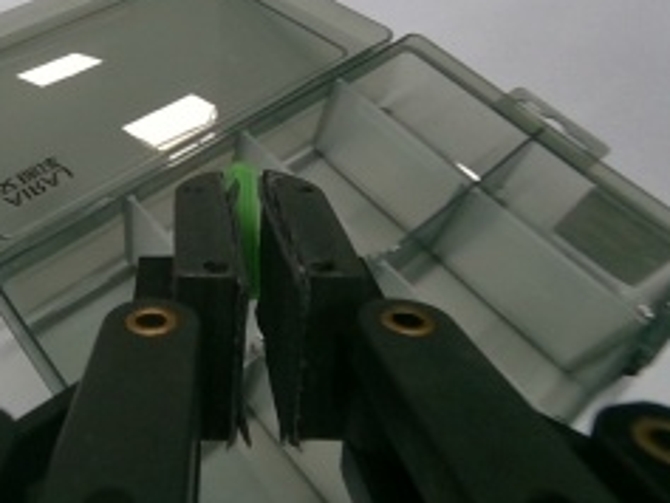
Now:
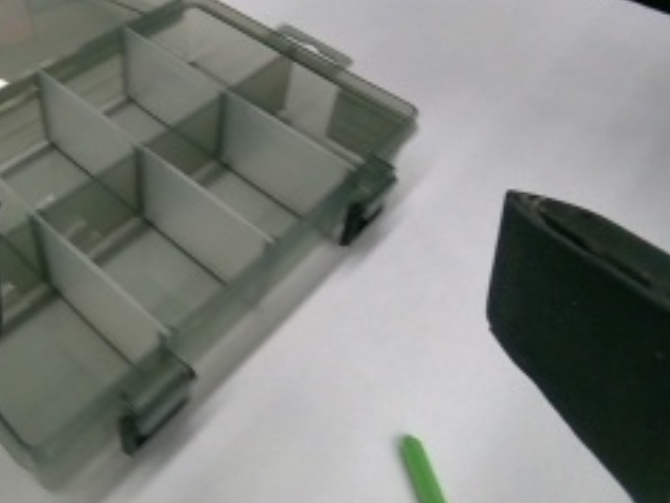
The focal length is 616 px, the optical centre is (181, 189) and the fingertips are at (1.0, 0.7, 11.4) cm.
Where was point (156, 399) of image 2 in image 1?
out of view
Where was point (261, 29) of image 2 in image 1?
[492, 91]
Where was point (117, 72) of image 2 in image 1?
[313, 123]
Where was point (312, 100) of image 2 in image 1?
[546, 186]
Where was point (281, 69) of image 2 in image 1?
[522, 152]
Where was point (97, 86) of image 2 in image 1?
[288, 137]
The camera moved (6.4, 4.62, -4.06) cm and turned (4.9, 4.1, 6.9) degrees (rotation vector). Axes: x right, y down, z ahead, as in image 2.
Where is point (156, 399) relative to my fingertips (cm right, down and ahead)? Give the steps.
Same point in image 1: out of view, so can't triangulate
Estimated depth ≈ 17.7 cm
Right of the camera = (x - centre x) × depth / focal length = (156 - 181) × 17.7 / 616 = -0.7 cm
Down from the camera = (y - centre y) × depth / focal length = (399 - 189) × 17.7 / 616 = 6.0 cm
From the fingertips = (right, down, depth) - fingertips = (-0.7, 6.0, 17.7) - (1.0, 0.7, 11.4) = (-1.7, 5.3, 6.3) cm
Between the fingers? no
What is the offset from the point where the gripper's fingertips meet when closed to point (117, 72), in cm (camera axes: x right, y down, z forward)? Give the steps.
Same point in image 1: (313, 123)
Lens distortion: small
Corrected for the turn = (313, 123) rotated by (-4.9, -4.1, -6.9) degrees = (261, 164)
Disparity in x = 261 - 117 = 144 px
Pixels from centre = 261 - 181 = 80 px
Depth = (focal length × move right - pixels from centre × move ahead) / disparity = (616 × 6.4 - 80 × (-4.06)) / 144 = (3942.4 - (-324.8)) / 144 = 4267.2 / 144 = 29.6 cm
Right of the camera = (x - centre x) × depth / focal length = (117 - 181) × 29.6 / 616 = -3.1 cm
Down from the camera = (y - centre y) × depth / focal length = (72 - 189) × 29.6 / 616 = -5.6 cm
From the fingertips = (right, down, depth) - fingertips = (-3.1, -5.6, 29.6) - (1.0, 0.7, 11.4) = (-4.1, -6.3, 18.2) cm
Between the fingers? no
